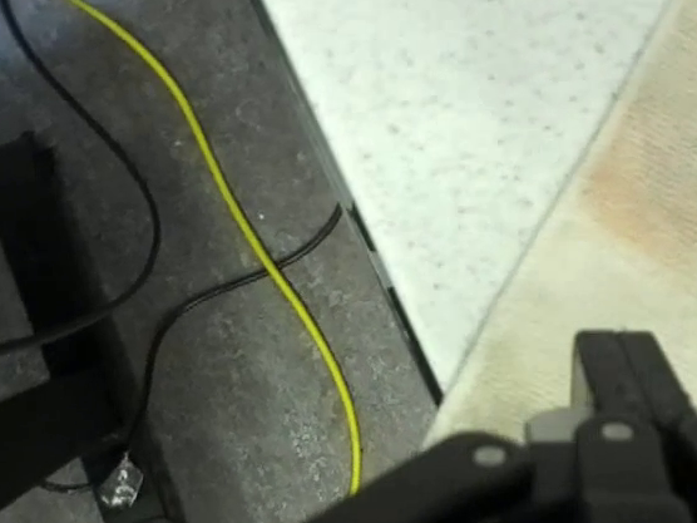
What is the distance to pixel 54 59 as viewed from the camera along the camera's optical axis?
1.149m

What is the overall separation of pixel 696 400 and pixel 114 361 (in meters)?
0.937

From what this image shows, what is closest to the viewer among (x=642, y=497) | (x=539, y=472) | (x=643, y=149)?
(x=642, y=497)

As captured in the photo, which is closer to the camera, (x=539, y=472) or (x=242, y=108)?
(x=539, y=472)

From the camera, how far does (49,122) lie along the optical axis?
115.1cm

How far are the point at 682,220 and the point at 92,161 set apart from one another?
0.990 metres

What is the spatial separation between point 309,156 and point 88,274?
0.299m

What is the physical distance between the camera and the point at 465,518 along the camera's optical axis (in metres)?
0.109

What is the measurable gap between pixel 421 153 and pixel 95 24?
984 millimetres

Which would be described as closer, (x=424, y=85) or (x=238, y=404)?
(x=424, y=85)

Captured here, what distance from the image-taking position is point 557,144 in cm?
25.1

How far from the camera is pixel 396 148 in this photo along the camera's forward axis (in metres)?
0.252

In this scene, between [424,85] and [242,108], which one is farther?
[242,108]

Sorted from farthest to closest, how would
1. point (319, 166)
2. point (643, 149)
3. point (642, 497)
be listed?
point (319, 166) → point (643, 149) → point (642, 497)

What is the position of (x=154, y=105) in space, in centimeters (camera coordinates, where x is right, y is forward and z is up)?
(-23.1, 114.3, 18.7)

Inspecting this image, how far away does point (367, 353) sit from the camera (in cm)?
113.7

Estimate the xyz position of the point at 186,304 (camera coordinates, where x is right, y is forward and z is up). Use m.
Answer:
(-0.195, 1.149, -0.052)

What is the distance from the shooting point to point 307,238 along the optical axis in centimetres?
114.3

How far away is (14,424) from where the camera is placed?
0.812 m

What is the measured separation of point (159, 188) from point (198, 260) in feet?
0.321

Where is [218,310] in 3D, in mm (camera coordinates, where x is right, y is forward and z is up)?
(-156, 1145, -60)

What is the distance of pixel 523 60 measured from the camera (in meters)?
0.250

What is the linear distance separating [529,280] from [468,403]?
3.8 cm
